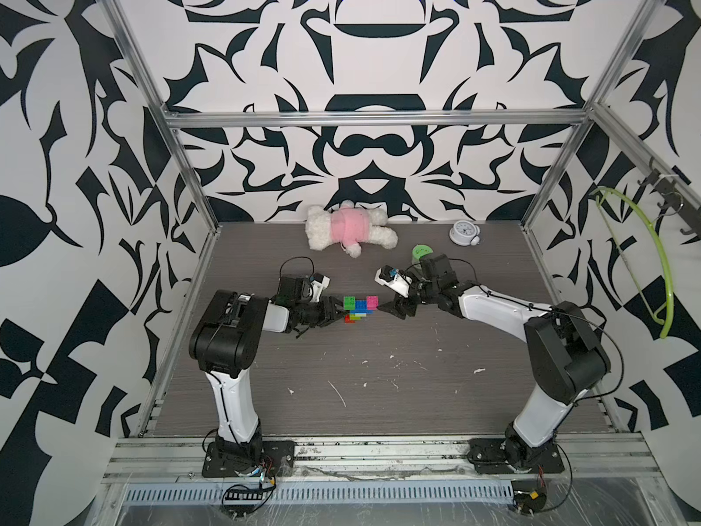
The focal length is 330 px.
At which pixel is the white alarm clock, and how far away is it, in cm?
(464, 232), 116.0 cm
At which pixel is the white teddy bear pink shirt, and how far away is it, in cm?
(349, 225), 109.5 cm
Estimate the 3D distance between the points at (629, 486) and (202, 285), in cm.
122.0
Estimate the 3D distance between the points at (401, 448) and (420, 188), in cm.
79.9
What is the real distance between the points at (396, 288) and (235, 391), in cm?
42.0
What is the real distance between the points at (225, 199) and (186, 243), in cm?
20.5
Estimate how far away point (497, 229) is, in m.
1.221
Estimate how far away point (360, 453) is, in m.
0.769
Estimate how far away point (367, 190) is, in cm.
117.9
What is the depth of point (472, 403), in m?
0.840
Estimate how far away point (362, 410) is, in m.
0.833
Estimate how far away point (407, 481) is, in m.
0.735
